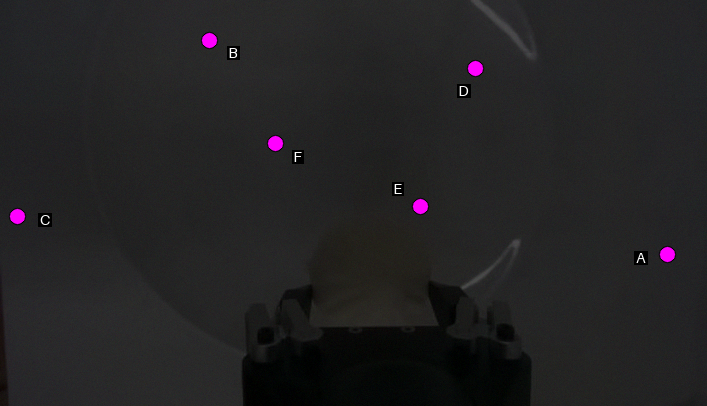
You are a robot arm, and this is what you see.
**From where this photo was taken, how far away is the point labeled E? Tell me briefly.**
I'd estimate 27.7 cm.

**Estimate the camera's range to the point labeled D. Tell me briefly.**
The camera is 26.8 cm from the point labeled D.

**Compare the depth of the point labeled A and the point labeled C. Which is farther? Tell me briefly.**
My answer is the point labeled A.

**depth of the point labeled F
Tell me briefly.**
Its depth is about 24.8 cm.

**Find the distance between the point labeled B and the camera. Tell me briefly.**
22.9 cm from the camera.

